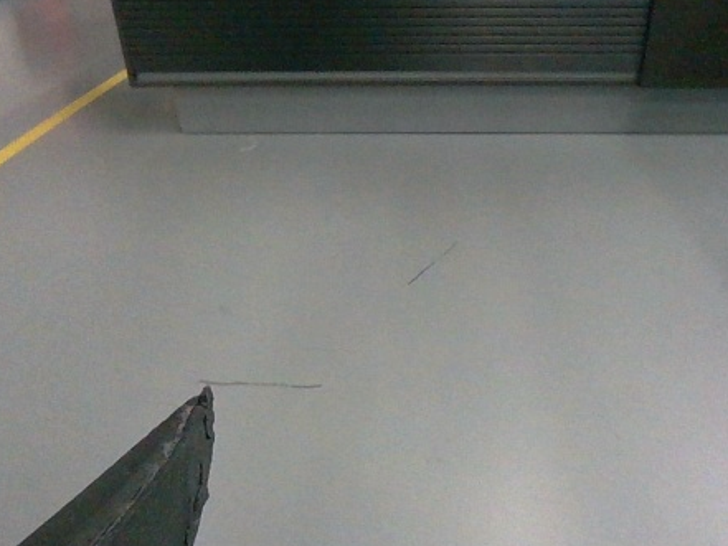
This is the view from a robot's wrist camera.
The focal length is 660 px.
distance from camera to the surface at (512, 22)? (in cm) Around 163 cm.
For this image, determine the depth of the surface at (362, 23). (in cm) Around 167 cm.
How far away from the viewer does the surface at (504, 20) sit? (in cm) Around 163 cm.
